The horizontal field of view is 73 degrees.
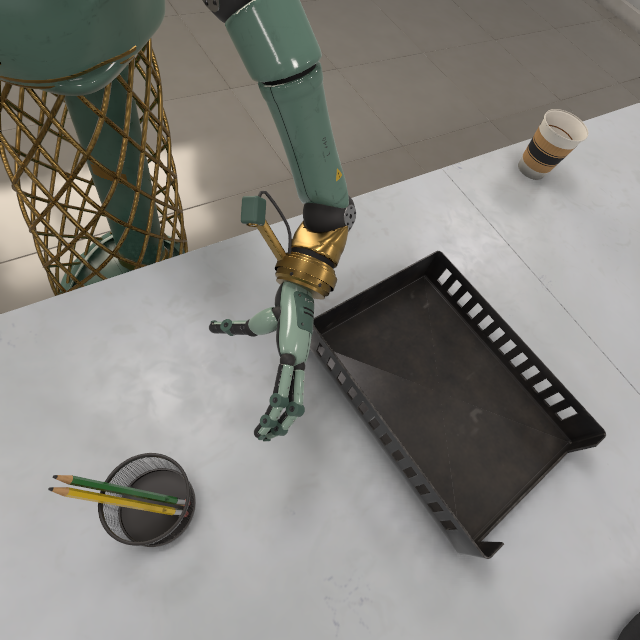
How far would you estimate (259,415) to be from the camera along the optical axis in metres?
0.565

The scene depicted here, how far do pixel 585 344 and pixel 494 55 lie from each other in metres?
2.589

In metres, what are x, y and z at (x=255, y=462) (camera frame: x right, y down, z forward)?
(-0.080, 0.177, 0.537)

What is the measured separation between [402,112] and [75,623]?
2306mm

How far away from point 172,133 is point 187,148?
0.104 m

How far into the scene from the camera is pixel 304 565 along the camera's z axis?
49.4 centimetres

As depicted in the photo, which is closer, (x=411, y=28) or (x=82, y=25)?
(x=82, y=25)

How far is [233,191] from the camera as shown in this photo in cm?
172.4

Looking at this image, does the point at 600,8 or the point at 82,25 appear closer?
the point at 82,25

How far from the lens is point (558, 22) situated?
118.37 inches

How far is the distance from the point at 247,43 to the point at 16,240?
1472 millimetres

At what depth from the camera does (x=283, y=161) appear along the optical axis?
185.5 centimetres

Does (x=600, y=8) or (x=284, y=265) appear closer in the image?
(x=284, y=265)

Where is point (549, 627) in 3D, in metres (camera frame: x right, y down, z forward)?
(0.272, 0.365, 0.512)

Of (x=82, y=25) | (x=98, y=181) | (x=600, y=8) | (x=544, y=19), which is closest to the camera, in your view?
(x=82, y=25)

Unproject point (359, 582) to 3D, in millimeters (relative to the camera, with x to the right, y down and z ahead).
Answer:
(45, 302, 496)

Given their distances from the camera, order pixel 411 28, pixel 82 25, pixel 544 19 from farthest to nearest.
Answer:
1. pixel 544 19
2. pixel 411 28
3. pixel 82 25

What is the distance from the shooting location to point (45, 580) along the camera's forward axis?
1.455ft

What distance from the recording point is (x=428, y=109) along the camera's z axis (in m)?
2.233

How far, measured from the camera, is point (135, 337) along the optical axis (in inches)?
22.96

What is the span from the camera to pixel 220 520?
49.9 cm

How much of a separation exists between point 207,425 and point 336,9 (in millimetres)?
2792

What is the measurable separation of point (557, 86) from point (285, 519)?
3.027 metres
